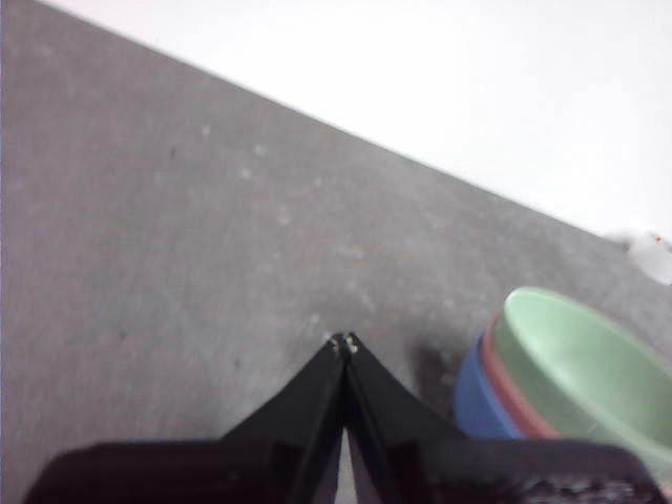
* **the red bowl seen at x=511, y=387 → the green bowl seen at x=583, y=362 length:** 5.9 inches.
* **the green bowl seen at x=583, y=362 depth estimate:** 15.5 inches.
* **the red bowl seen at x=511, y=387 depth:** 11.0 inches.
